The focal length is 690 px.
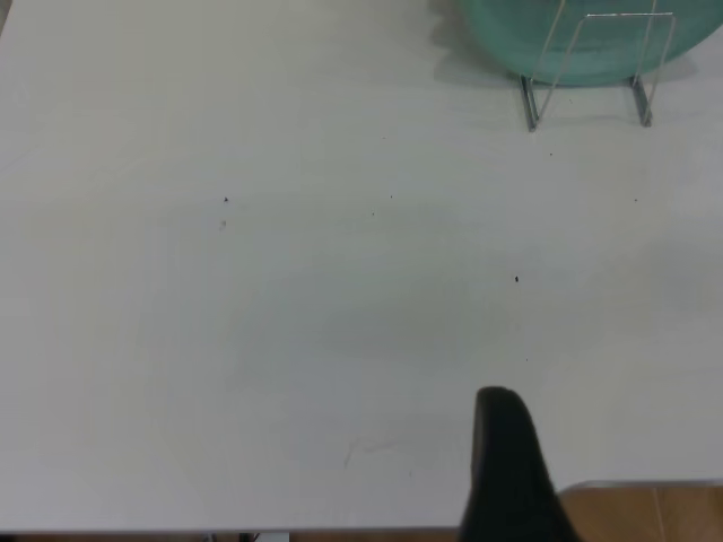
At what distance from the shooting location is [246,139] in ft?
1.713

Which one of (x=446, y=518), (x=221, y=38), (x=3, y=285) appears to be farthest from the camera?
(x=221, y=38)

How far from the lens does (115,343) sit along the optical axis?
45.0 centimetres

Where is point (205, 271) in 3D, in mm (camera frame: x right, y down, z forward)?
(-112, -5, 472)

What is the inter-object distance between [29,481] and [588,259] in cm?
37.5

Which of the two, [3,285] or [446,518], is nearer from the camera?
[446,518]

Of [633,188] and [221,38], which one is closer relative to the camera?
[633,188]

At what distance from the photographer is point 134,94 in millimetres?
544

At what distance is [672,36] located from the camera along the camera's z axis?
0.508 meters

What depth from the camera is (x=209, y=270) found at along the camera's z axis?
47.3cm

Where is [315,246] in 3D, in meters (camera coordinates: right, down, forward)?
(-0.037, -0.023, 0.479)

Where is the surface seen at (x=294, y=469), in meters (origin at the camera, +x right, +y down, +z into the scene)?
(-0.044, 0.113, 0.411)

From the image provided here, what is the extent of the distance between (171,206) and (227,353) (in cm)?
12.4

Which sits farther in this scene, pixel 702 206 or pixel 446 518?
pixel 702 206

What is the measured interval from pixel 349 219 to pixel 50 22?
0.318 meters

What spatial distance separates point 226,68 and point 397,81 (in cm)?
13.6

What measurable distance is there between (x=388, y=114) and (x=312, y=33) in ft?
0.344

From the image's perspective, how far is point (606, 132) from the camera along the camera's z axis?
1.682ft

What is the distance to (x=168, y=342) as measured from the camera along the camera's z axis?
0.450 m

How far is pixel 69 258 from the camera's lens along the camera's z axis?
48.0cm

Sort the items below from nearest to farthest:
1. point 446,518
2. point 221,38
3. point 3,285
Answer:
1. point 446,518
2. point 3,285
3. point 221,38

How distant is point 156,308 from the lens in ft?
1.512

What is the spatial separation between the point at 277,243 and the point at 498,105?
200 millimetres
